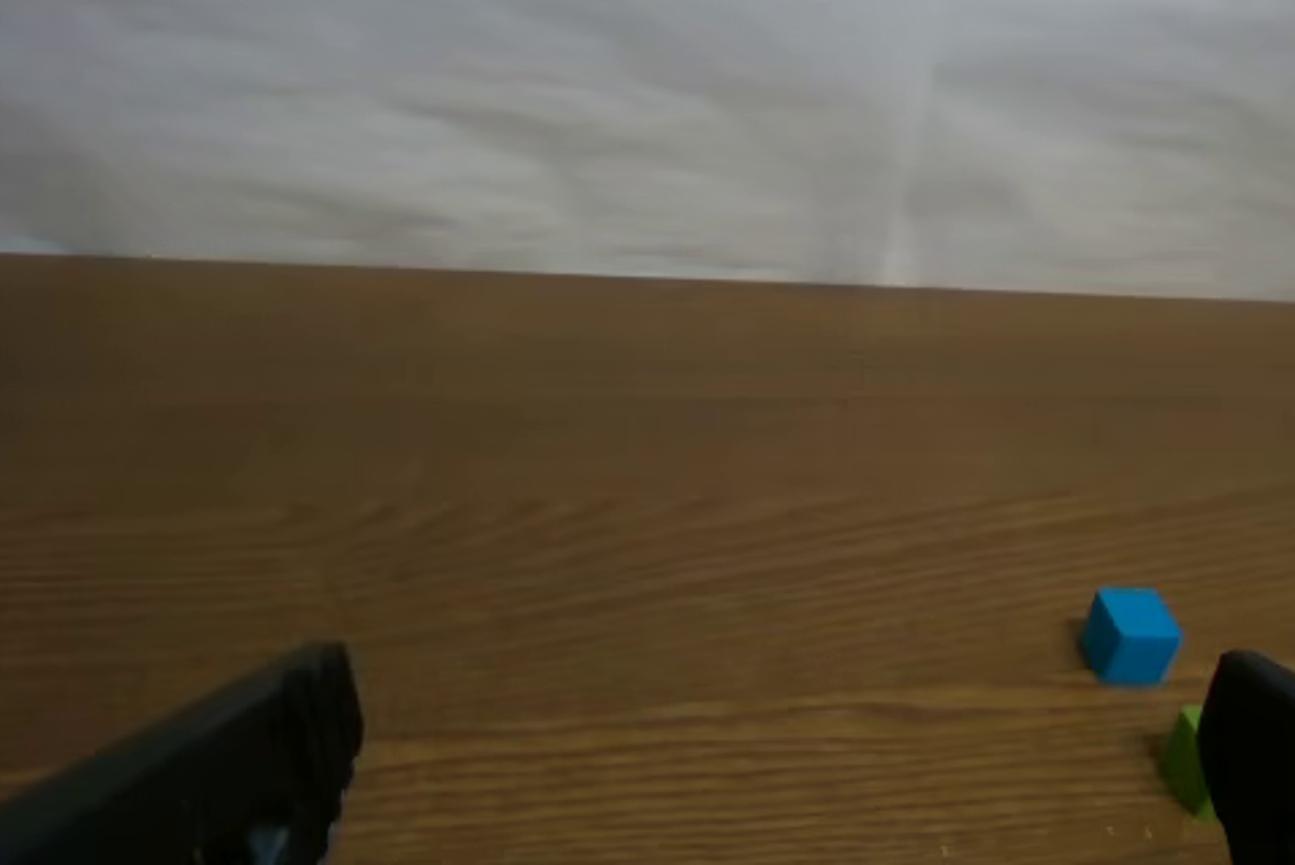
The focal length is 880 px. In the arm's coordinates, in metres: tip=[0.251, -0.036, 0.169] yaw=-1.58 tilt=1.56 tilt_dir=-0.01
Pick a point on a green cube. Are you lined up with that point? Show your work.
Green cube: at (1177, 760)
Going straight down, the gripper lands: below the picture
Gap right in the picture ≈ 0.161 m
Gap up in the picture ≈ 0.153 m
Picture right, in the arm's axes = (cos(yaw), sin(yaw)) = (cos(-1.58), sin(-1.58)) = (-0.009, -1.000)
Picture up, in the arm's axes = (-sin(yaw), cos(yaw)) = (1.000, -0.009)
Move = gap right * picture right + gap up * picture up = 0.161 * (-0.009, -1.000) + 0.153 * (1.000, -0.009) = (0.152, -0.162) m
Goal = tip + move = (0.251, -0.036) + (0.152, -0.162) = (0.403, -0.198) m
Distance to move = sqrt(0.152^2 + (-0.162)^2) = 0.222 m
Lined up (within 0.02 m)? 0.222 >= 0.02, so no
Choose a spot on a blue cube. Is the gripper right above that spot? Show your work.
Blue cube: at (1128, 644)
Going straight down, the gripper lands: below the picture
Gap right in the picture ≈ 0.150 m
Gap up in the picture ≈ 0.194 m
Picture right, in the arm's axes = (cos(yaw), sin(yaw)) = (cos(-1.58), sin(-1.58)) = (-0.009, -1.000)
Picture up, in the arm's axes = (-sin(yaw), cos(yaw)) = (1.000, -0.009)
Move = gap right * picture right + gap up * picture up = 0.150 * (-0.009, -1.000) + 0.194 * (1.000, -0.009) = (0.193, -0.152) m
Goal = tip + move = (0.251, -0.036) + (0.193, -0.152) = (0.444, -0.188) m
Distance to move = sqrt(0.193^2 + (-0.152)^2) = 0.246 m
Lined up (within 0.02 m)? 0.246 >= 0.02, so no
